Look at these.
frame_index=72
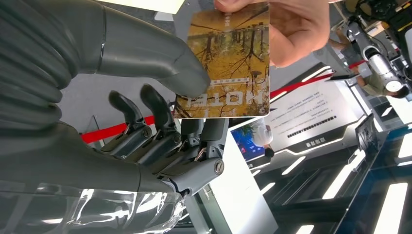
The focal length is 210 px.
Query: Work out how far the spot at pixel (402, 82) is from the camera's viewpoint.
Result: approx. 4.9 ft
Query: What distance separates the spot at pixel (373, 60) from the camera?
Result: approx. 5.1 ft
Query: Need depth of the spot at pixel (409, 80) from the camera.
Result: approx. 4.9 ft
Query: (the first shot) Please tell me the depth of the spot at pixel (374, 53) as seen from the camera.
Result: approx. 5.1 ft
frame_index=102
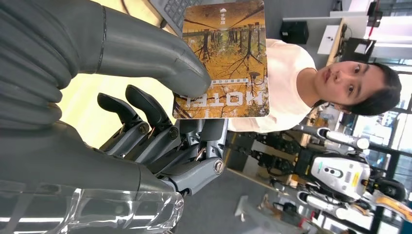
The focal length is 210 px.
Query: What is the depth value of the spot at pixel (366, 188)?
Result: approx. 5.4 ft
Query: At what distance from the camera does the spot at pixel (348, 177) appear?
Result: approx. 5.5 ft
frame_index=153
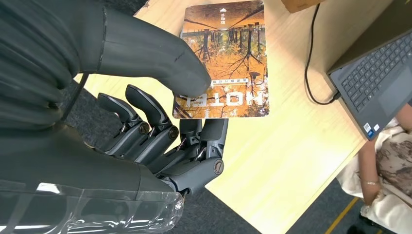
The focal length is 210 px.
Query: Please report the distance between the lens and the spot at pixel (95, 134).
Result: approx. 3.6 ft
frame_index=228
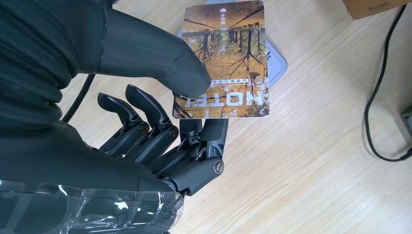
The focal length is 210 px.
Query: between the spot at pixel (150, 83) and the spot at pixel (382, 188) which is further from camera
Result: the spot at pixel (382, 188)
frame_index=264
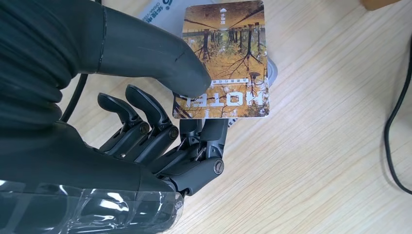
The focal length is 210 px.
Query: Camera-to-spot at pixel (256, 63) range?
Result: approx. 0.4 ft
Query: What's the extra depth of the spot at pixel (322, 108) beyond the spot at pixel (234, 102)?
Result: approx. 0.3 ft
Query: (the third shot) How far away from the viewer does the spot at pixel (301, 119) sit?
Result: approx. 1.7 ft
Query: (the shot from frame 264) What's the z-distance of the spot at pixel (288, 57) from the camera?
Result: approx. 0.7 ft
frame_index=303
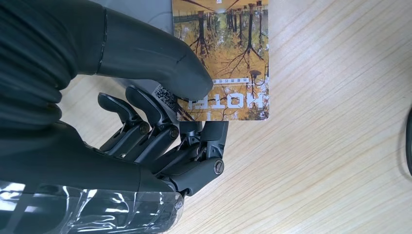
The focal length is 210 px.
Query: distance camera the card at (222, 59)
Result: approx. 0.4 ft
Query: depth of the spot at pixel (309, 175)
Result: approx. 0.7 ft
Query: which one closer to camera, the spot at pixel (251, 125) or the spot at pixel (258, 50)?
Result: the spot at pixel (258, 50)
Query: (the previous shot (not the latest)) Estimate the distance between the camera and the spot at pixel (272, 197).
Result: approx. 0.8 ft
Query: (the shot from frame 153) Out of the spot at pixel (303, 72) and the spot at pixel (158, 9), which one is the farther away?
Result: the spot at pixel (303, 72)
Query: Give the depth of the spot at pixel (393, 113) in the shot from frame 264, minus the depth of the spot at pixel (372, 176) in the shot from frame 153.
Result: -2.0 ft
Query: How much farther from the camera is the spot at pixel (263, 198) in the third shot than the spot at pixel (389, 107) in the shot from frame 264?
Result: 0.9 ft
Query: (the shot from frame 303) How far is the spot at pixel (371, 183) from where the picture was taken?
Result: approx. 0.7 ft
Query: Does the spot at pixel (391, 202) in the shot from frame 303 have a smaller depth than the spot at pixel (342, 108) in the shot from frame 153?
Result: yes
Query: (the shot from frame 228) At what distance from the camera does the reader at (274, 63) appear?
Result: approx. 0.9 ft
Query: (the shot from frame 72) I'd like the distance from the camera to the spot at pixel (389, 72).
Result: approx. 5.0 ft
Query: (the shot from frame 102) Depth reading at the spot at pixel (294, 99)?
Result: approx. 2.8 ft
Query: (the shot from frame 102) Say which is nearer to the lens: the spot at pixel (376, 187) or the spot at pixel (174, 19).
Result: the spot at pixel (174, 19)
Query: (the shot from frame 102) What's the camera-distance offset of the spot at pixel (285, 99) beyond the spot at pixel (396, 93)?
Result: approx. 0.7 ft
